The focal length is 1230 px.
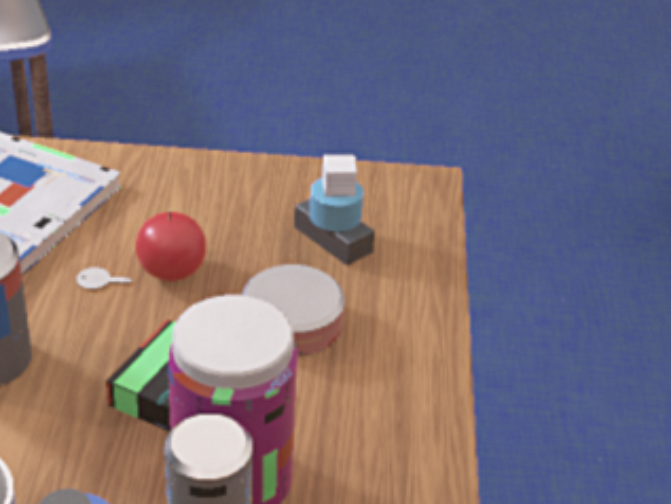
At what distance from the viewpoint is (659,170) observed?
104.29 inches

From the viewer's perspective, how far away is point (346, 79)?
9.477 feet

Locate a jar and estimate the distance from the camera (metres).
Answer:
(240, 382), 0.784 metres

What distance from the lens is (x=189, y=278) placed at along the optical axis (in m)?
1.080

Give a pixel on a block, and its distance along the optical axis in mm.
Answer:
[339, 176], 1077 mm

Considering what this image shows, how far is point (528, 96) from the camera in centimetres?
287.0

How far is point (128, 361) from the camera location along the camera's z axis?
95.4cm

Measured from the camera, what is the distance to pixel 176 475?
0.737 meters
